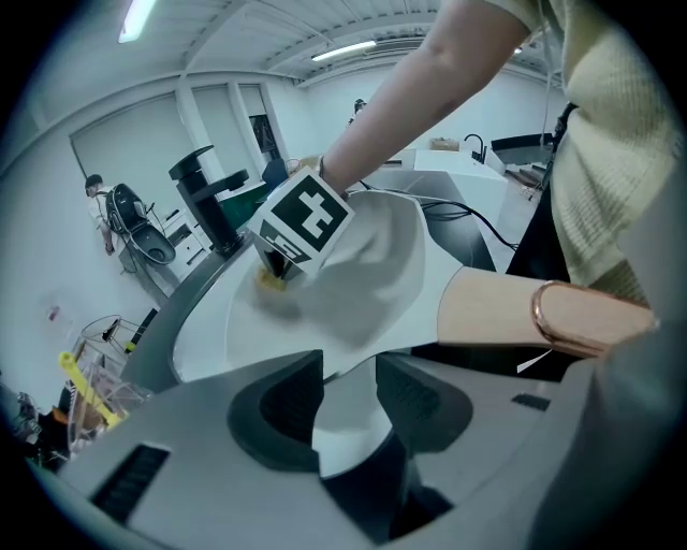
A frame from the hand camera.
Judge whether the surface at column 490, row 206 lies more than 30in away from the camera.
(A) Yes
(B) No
(A) Yes
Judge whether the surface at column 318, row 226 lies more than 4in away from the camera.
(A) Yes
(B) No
(A) Yes
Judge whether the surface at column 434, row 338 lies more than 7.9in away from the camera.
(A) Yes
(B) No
(B) No
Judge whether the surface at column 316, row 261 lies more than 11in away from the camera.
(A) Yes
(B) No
(B) No
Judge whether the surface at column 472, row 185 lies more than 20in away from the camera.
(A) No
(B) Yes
(B) Yes
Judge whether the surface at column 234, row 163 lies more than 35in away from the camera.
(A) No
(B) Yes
(B) Yes
